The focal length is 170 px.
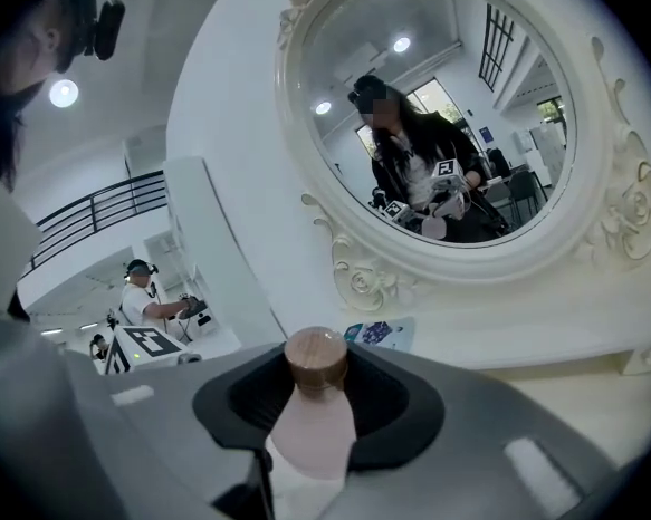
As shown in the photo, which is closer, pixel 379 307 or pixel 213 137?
pixel 379 307

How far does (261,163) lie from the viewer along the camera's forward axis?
47.4cm

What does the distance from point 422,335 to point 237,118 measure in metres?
0.84

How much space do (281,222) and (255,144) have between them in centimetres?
27.9

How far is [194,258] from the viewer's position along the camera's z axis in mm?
729

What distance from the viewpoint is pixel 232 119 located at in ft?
1.61

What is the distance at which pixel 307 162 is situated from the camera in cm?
31.5

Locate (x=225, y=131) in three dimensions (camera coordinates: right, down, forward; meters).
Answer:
(-0.431, -0.559, 0.554)

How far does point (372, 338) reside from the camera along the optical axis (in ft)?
0.98

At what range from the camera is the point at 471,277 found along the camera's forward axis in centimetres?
21.2

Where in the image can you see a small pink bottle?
[309,433]

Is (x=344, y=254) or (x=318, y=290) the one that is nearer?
(x=344, y=254)

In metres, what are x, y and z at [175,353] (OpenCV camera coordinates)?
(-0.149, 0.095, 0.122)

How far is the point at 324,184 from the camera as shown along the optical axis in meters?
0.31

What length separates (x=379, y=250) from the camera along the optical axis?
29.7cm

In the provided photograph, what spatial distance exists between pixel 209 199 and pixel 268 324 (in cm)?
79.7

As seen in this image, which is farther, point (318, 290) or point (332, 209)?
point (318, 290)

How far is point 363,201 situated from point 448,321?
0.26m

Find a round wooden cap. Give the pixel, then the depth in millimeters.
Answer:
(316, 360), 86 millimeters
